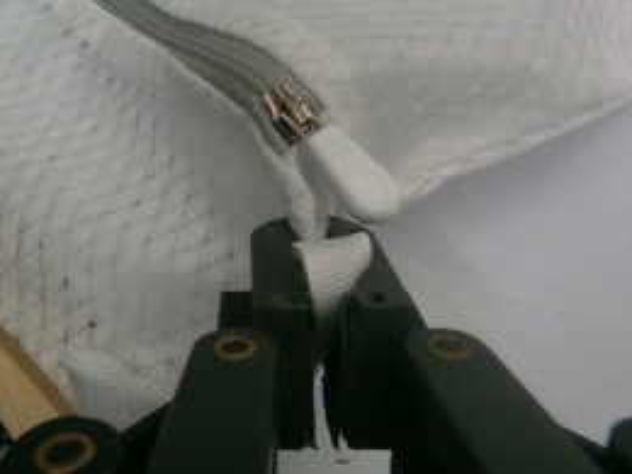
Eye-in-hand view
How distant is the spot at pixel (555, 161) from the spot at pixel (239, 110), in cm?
Approximately 10.9 cm
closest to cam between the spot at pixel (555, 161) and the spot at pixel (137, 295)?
The spot at pixel (137, 295)
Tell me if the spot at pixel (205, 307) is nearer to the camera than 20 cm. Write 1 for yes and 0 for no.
1
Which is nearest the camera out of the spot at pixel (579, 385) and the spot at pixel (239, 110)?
The spot at pixel (239, 110)
